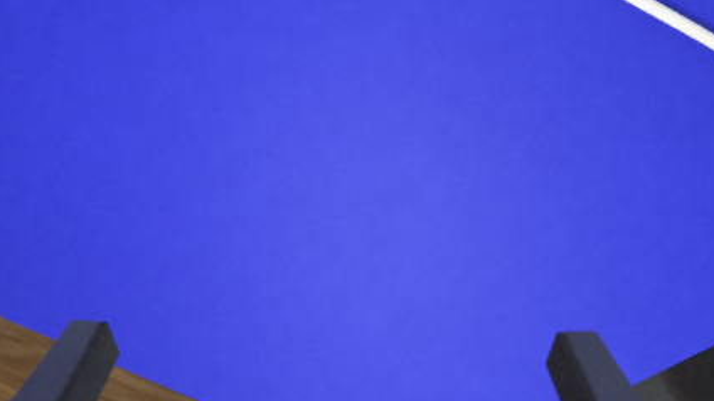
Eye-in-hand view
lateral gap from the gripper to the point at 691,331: Right 21.8 cm.
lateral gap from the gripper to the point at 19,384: Left 27.7 cm.
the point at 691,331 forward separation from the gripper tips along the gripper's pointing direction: 12.3 cm.
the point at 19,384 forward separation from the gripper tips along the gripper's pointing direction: 16.0 cm.
